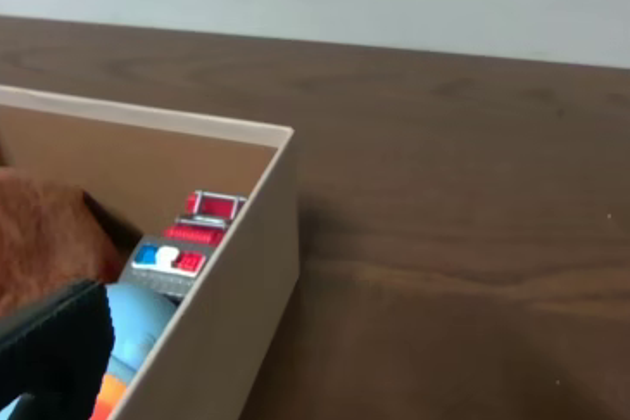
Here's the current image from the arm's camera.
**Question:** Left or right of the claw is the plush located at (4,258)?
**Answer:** Left

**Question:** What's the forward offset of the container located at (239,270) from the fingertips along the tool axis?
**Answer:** 0.104 meters

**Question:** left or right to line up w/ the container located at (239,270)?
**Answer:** Left

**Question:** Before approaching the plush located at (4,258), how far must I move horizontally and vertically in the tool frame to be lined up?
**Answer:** Left by 0.151 meters / down by 0.073 meters

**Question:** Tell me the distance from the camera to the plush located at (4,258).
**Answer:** 0.228 meters

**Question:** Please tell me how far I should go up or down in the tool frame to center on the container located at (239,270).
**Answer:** Down by 0.071 meters

